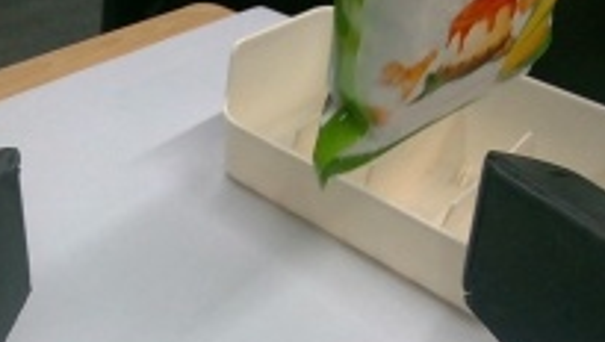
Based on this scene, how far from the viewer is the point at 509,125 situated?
456 millimetres

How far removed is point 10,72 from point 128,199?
0.736 ft

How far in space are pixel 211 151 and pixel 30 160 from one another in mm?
129

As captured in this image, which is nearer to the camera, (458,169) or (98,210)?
(98,210)

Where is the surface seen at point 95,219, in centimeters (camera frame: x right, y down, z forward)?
(-12.8, 3.0, 38.3)

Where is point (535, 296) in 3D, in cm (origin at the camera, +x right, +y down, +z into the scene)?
(3.3, 1.8, 9.5)

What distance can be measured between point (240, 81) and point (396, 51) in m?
0.229

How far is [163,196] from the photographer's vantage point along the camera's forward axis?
41.7 cm

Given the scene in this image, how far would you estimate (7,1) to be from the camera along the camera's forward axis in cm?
219.9

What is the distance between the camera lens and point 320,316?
355mm

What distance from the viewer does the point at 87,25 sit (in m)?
2.146

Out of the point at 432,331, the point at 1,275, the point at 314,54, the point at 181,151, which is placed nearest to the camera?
the point at 1,275

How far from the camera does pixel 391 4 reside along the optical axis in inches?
8.03

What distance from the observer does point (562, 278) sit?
0.091m

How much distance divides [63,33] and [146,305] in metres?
1.926

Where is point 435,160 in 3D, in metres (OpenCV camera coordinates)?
(0.094, -0.007, 0.487)

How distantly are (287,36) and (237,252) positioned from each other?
0.546 ft

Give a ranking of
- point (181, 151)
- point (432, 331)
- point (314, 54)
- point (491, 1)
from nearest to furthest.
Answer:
point (491, 1), point (432, 331), point (181, 151), point (314, 54)

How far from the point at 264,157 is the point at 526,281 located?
0.314 m

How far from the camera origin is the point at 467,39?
23.5 cm

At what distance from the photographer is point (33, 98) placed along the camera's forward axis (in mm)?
487

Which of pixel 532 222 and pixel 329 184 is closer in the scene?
pixel 532 222

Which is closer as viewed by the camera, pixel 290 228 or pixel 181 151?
pixel 290 228
